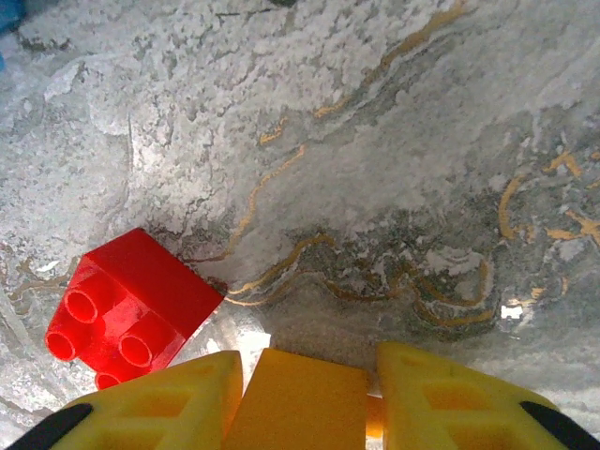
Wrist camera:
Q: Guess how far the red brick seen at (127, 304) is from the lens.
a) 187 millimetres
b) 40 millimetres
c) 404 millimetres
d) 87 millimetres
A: d
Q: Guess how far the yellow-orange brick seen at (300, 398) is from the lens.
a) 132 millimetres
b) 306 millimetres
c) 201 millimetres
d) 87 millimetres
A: d
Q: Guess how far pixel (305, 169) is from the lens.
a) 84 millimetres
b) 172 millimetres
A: a
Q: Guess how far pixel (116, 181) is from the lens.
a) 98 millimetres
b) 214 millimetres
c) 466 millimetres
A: a
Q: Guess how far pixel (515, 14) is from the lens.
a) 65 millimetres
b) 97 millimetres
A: a
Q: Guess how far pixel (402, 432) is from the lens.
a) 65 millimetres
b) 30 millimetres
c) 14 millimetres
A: a
